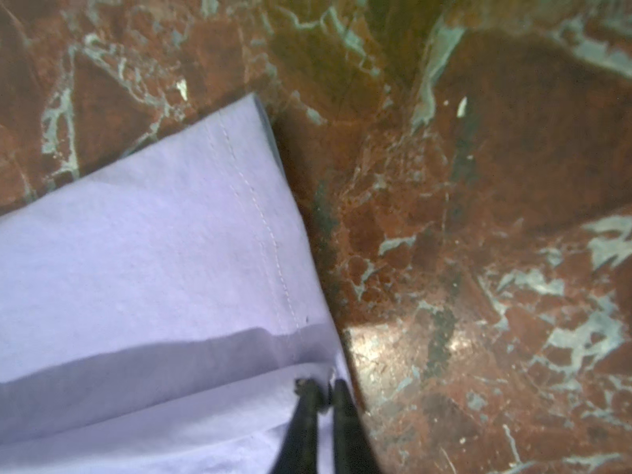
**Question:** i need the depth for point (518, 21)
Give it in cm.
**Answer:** 8.2

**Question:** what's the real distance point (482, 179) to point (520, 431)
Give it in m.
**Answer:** 0.102

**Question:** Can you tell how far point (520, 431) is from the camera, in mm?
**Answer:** 111

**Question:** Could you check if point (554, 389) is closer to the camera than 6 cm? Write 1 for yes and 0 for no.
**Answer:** 0

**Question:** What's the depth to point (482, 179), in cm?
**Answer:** 9.3

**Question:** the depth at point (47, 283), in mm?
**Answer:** 124

